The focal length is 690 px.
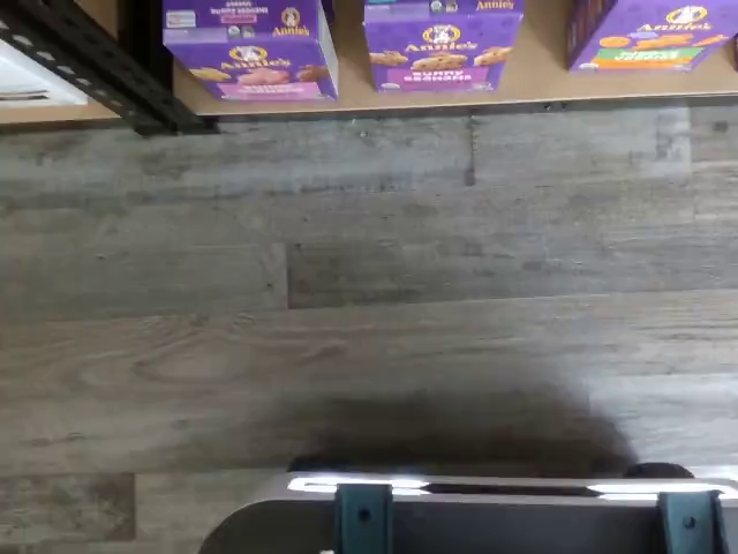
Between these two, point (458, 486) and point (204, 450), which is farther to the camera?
point (204, 450)

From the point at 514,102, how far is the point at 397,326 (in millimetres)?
299

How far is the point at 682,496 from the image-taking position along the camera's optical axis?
49.7 cm

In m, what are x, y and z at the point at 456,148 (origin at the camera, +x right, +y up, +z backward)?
(0.096, 0.176, -0.869)

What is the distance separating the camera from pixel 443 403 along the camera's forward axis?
854 millimetres

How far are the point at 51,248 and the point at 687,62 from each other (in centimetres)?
78.7

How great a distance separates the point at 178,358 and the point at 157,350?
0.093ft

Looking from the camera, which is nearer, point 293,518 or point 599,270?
point 293,518

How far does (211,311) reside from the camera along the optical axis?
87.7 cm

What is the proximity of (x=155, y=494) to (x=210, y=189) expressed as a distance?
1.267ft

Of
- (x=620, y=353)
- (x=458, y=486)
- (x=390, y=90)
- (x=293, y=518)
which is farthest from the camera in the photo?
(x=620, y=353)

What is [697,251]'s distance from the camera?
2.787 ft

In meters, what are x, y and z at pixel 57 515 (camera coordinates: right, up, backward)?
(-0.402, -0.282, -0.875)

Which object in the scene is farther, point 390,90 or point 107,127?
point 107,127

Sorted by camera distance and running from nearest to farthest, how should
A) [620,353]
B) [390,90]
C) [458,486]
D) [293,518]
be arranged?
[293,518] → [458,486] → [390,90] → [620,353]

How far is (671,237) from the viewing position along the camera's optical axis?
0.852 metres

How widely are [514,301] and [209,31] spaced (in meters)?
0.465

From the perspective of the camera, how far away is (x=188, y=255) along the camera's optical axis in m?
0.882

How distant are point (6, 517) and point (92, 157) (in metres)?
0.466

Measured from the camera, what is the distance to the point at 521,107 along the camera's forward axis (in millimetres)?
866

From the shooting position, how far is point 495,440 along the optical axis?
849 mm

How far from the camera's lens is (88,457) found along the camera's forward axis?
2.875 feet

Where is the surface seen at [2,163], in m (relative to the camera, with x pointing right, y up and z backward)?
(-0.484, 0.162, -0.901)
